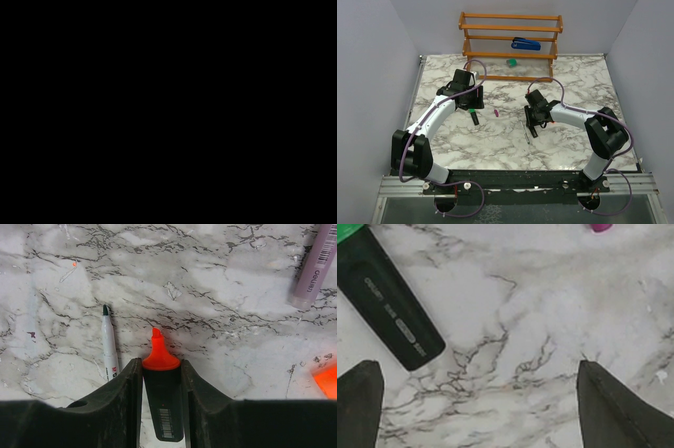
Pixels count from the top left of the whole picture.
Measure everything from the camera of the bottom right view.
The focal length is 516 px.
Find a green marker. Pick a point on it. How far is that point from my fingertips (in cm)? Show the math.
Where the fingertips would meet: pixel (480, 372), depth ≈ 14.9 cm
Green marker: pixel (379, 302), depth ≈ 24.0 cm
Forward = object depth - fingertip depth = 24.0 - 14.9 = 9.1 cm
Right of the fingertips ≈ -5.1 cm
Down from the fingertips ≈ -2.2 cm
Total distance = √(forward² + right² + down²) = √(9.1² + (-5.1)² + (-2.2)²) = 10.7 cm
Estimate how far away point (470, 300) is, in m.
0.27
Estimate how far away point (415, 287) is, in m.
0.26
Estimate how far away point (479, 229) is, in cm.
25.5
